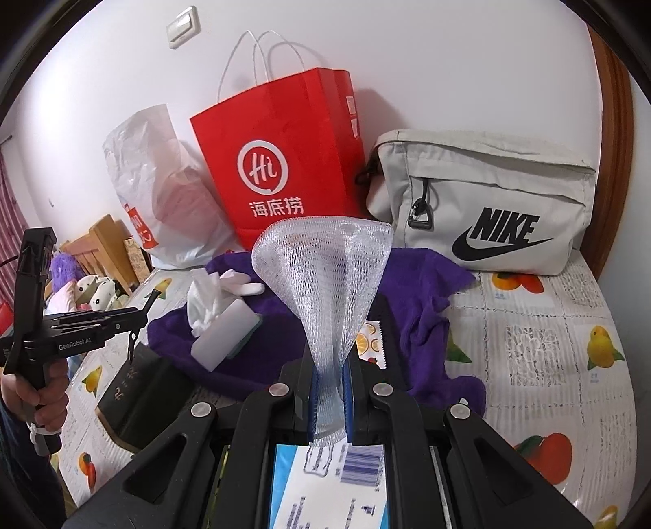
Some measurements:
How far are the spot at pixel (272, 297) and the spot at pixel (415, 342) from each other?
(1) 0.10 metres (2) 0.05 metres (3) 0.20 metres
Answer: 3
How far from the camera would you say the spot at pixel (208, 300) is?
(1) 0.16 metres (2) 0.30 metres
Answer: 2
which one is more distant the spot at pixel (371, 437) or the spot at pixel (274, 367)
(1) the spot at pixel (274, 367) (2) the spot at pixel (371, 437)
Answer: 1
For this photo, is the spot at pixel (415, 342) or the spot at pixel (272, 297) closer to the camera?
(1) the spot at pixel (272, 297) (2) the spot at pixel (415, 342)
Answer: 2
